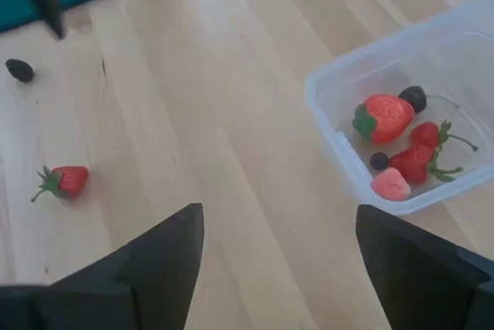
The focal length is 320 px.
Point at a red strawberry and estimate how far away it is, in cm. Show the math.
Position in the image: (65, 178)
Edge pixels: (59, 197), (60, 166)
Apparent span = √((60 - 59)² + (197 - 166)²) = 31 px
True span ≈ 3.0 cm
Depth = focal length · true span / apparent span = 320 · 3.0 / 31 = 31.0 cm
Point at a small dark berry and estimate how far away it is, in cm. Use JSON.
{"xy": [20, 69], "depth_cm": 38.4}
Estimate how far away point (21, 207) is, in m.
0.33
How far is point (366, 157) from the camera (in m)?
0.30
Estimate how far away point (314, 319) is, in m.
0.26
